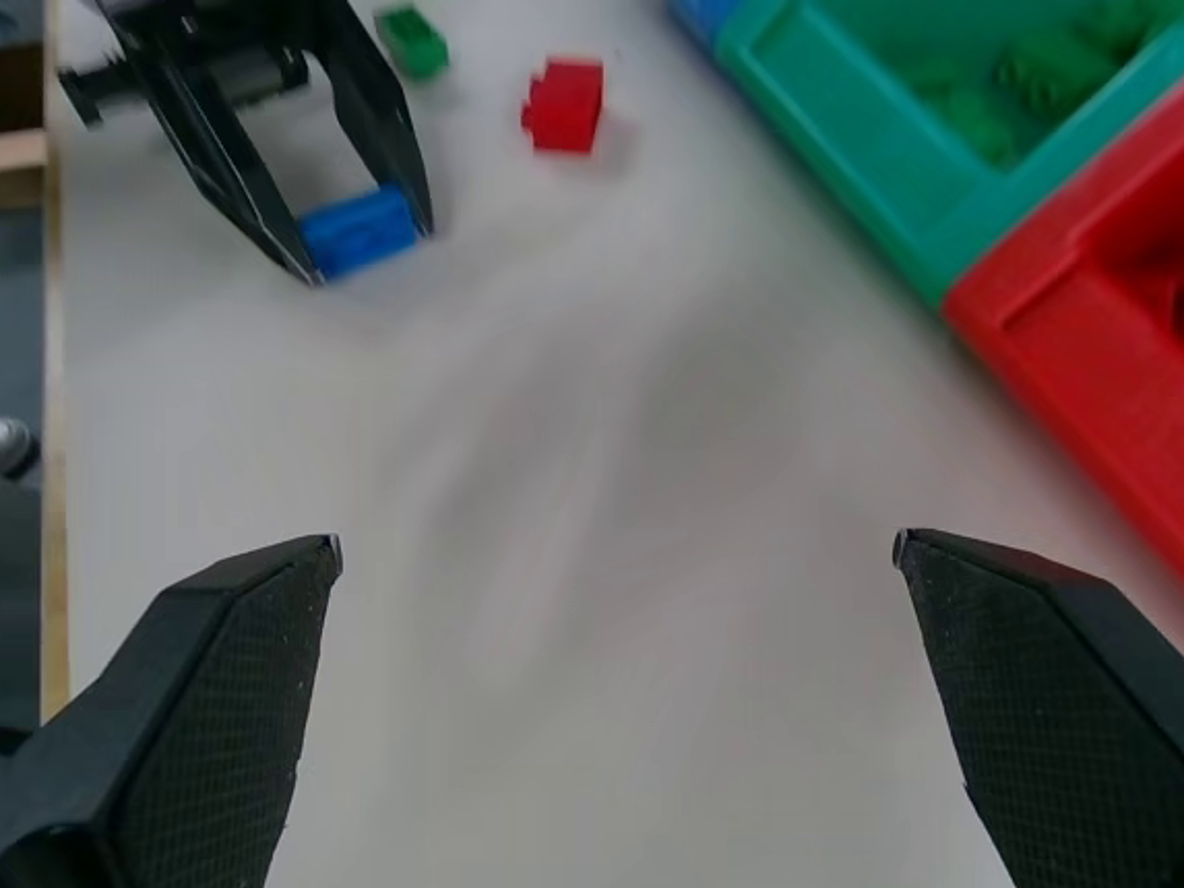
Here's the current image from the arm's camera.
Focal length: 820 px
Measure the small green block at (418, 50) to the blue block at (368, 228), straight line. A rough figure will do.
roughly 4 inches
